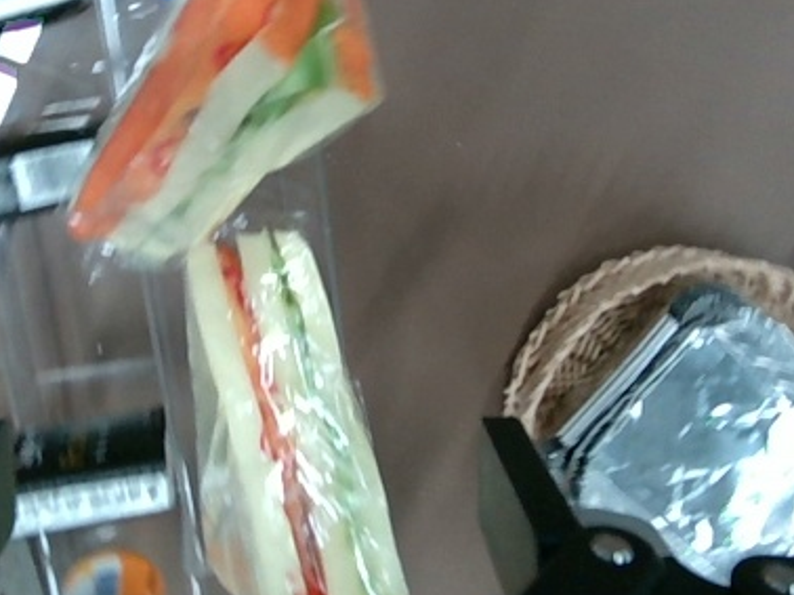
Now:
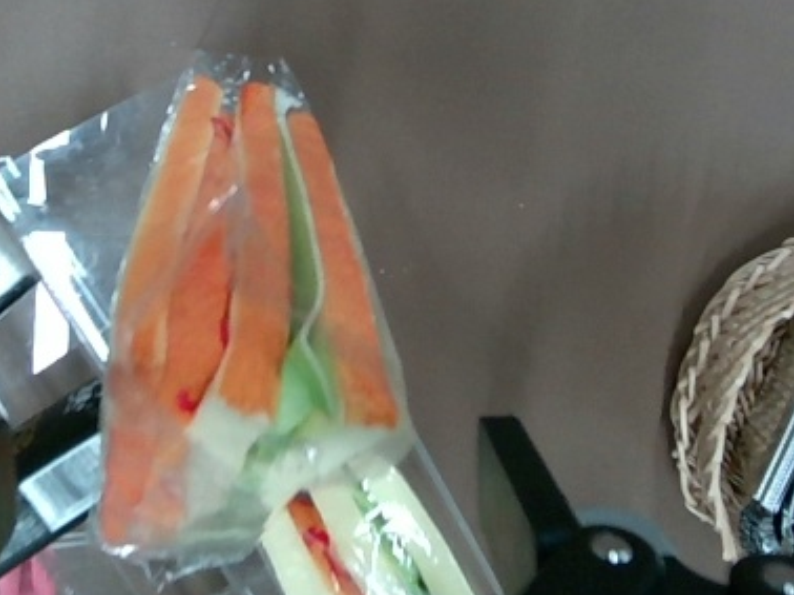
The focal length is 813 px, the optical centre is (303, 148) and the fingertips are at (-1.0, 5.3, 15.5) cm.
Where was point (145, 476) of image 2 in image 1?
[153, 128]
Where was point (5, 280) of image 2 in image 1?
out of view
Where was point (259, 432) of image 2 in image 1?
[273, 82]
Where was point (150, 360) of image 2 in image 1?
[212, 12]
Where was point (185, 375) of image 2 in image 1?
[231, 31]
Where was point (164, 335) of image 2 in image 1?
out of view
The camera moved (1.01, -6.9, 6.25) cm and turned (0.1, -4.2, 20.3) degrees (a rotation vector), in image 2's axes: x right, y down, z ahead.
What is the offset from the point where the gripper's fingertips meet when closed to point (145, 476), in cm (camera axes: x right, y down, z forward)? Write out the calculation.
Match in image 1: (153, 128)
Lens distortion: small
With the camera's turn undone = (153, 128) rotated by (-0.1, 4.2, -20.3) degrees = (215, 172)
Shift in y = 172 - 476 = -304 px
Pixels from centre = 172 - 148 = 24 px
Depth = (focal length × move down - pixels from centre × move ahead) / shift = (813 × (-6.9) - 24 × 6.25) / (-304) = (-5609.7 - 150) / (-304) = -5759.7 / (-304) = 18.9 cm
Right of the camera = (x - centre x) × depth / focal length = (145 - 303) × 18.9 / 813 = -3.7 cm
Down from the camera = (y - centre y) × depth / focal length = (476 - 148) × 18.9 / 813 = 7.6 cm
From the fingertips = (right, down, depth) - fingertips = (-3.7, 7.6, 18.9) - (-1.0, 5.3, 15.5) = (-2.7, 2.3, 3.4) cm
Would the fingertips close on that exact spot? no
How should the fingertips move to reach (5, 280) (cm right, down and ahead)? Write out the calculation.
Match in image 1: out of view, so can't triangulate
Depth by eye ≈ 25.2 cm
Right of the camera = (x - centre x) × depth / focal length = (5 - 303) × 25.2 / 813 = -9.2 cm
Down from the camera = (y - centre y) × depth / focal length = (280 - 148) × 25.2 / 813 = 4.1 cm
From the fingertips = (right, down, depth) - fingertips = (-9.2, 4.1, 25.2) - (-1.0, 5.3, 15.5) = (-8.2, -1.2, 9.7) cm
Would the fingertips close on that exact spot? no
